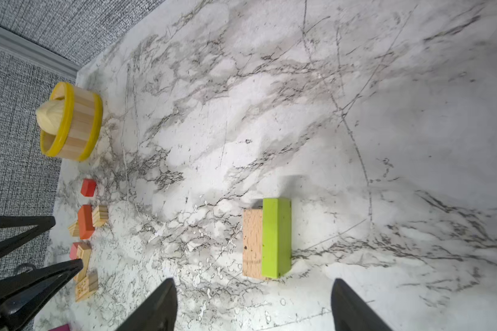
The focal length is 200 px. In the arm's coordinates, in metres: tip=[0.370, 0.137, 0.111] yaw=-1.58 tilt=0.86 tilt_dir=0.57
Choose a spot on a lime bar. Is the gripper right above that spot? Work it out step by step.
Lime bar: pixel (276, 235)
Spot straight below the gripper: (313, 259)
Gap right in the image ≈ -0.020 m
Gap up in the image ≈ 0.019 m
Image right, in the arm's axes = (cos(yaw), sin(yaw)) = (cos(-1.58), sin(-1.58)) = (-0.009, -1.000)
Image up, in the arm's axes = (-sin(yaw), cos(yaw)) = (1.000, -0.009)
Move = gap right × image right + gap up × image up = -0.020 × (-0.009, -1.000) + 0.019 × (1.000, -0.009) = (0.019, 0.020) m
Goal = tip + move = (0.370, 0.137) + (0.019, 0.020) = (0.389, 0.157) m
Length of the move = √(0.019² + 0.020²) = 0.028 m
Lined up (within 0.02 m)? 0.028 ≥ 0.02, so no
